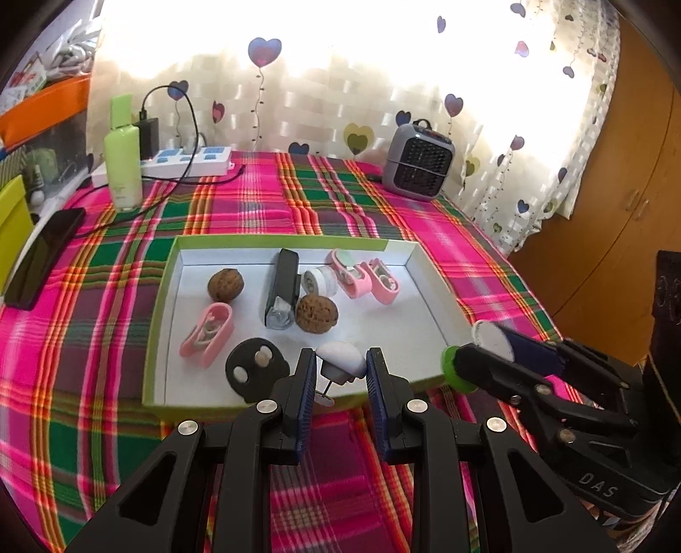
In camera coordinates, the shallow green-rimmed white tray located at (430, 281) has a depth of 25.4 centimetres.
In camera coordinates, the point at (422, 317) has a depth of 24.6 centimetres.
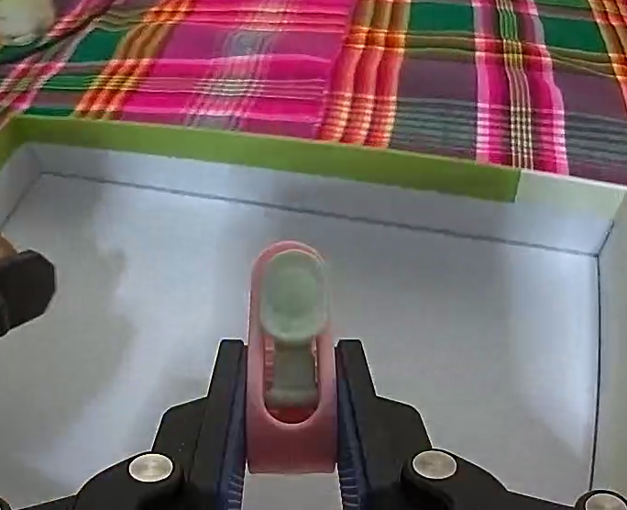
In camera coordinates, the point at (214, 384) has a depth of 10.2 centimetres.
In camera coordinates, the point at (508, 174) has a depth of 16.6 centimetres.
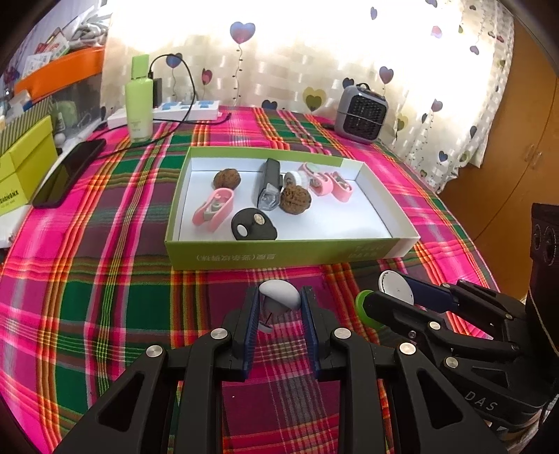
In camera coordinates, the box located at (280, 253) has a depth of 16.4 centimetres.
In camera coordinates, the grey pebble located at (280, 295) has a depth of 11.3 centimetres.
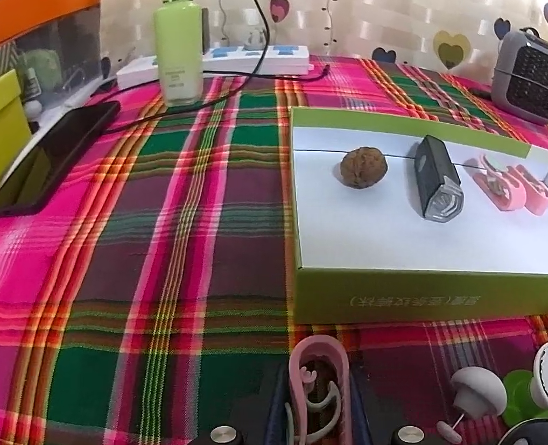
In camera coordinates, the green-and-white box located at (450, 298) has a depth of 12.0 centimetres.
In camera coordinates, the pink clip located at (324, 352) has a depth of 11.3 centimetres.
